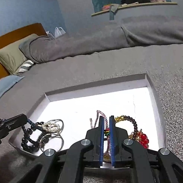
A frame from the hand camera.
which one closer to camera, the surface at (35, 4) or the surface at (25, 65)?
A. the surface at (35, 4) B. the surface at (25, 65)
B

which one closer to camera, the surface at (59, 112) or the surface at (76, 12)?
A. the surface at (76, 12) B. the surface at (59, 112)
B

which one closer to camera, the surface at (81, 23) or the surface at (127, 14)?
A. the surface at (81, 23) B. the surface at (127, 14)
B

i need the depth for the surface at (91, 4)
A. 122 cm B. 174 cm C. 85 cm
B

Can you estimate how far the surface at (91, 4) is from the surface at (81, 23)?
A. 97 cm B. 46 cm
B

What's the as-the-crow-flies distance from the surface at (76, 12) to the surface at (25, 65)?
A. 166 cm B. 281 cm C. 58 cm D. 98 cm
A

